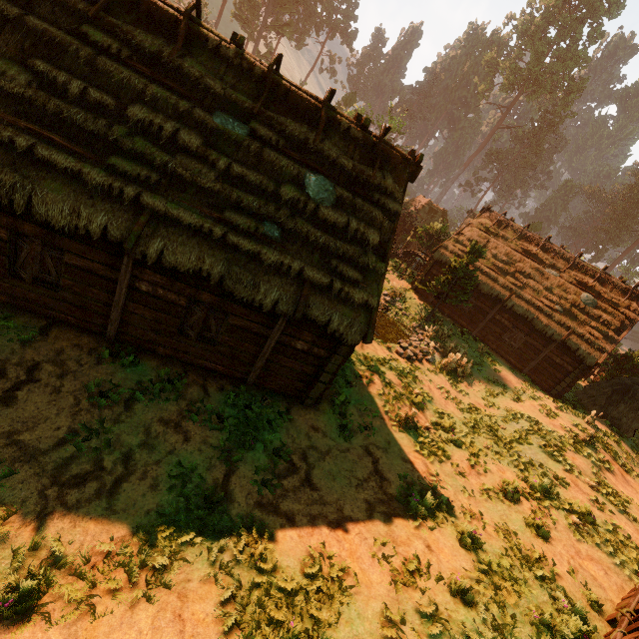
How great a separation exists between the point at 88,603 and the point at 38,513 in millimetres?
1672

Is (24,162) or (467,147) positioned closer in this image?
(24,162)

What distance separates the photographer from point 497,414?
15.2 meters

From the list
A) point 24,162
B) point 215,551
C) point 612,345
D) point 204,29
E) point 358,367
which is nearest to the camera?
point 215,551

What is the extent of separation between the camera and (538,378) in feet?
69.3

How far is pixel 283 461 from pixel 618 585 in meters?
8.88

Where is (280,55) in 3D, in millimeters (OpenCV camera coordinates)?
(-1091, -7303, 8836)

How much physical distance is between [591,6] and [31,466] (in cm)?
8843

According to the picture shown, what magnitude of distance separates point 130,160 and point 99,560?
7.76 meters

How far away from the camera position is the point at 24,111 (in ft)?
21.8

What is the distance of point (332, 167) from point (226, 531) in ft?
30.9

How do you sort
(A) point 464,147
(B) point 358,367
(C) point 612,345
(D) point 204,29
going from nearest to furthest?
(D) point 204,29 < (B) point 358,367 < (C) point 612,345 < (A) point 464,147

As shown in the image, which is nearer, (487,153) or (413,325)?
(413,325)

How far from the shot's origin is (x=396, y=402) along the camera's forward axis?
1235 cm

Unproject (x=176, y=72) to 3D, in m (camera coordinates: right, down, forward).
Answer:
(-3.59, -6.19, 8.01)

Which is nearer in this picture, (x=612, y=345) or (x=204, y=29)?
(x=204, y=29)

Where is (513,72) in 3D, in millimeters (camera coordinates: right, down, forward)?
(33468, -42587, 55062)

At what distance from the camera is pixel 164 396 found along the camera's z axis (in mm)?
8094

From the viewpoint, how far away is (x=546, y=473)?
11.4 meters

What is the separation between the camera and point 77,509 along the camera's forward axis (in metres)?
5.51

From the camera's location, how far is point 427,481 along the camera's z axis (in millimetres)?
9250

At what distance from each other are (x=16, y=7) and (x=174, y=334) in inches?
306

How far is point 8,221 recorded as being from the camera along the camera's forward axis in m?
7.02
